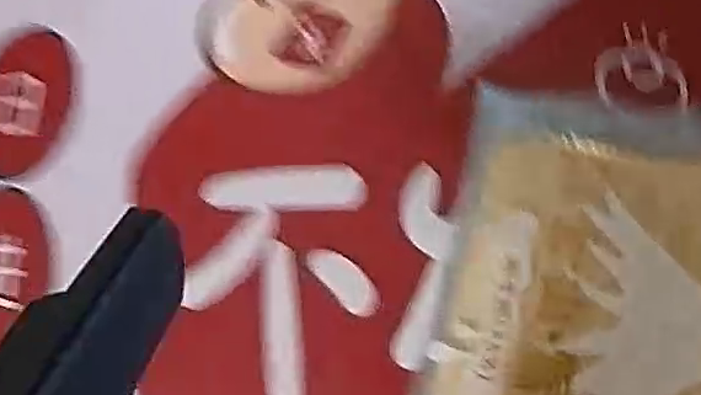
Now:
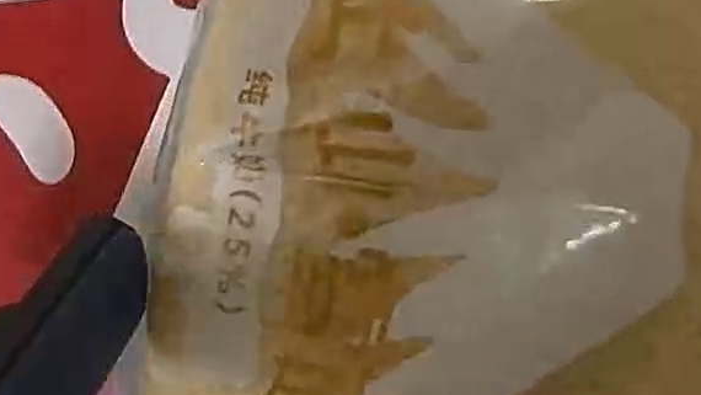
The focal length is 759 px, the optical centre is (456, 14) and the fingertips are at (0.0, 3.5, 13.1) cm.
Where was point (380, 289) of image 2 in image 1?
[566, 369]
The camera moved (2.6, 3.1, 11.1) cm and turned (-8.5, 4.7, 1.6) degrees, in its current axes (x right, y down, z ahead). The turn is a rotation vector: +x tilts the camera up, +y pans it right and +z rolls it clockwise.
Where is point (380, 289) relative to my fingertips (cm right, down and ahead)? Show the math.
Match in image 1: (566, 369)
Lens distortion: too large to triangulate
Depth ≈ 9.4 cm
Right of the camera ≈ -1.0 cm
Down from the camera ≈ 3.6 cm
From the fingertips = (right, down, depth) - fingertips = (-1.0, 3.6, 9.4) - (0.0, 3.5, 13.1) = (-1.0, 0.1, -3.7) cm
Between the fingers? maybe
